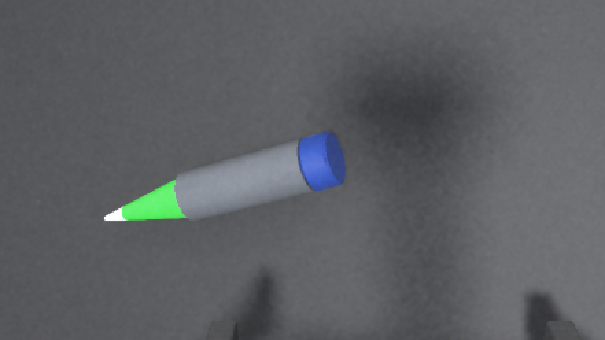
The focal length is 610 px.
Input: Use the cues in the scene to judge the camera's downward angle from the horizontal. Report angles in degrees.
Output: 65 degrees
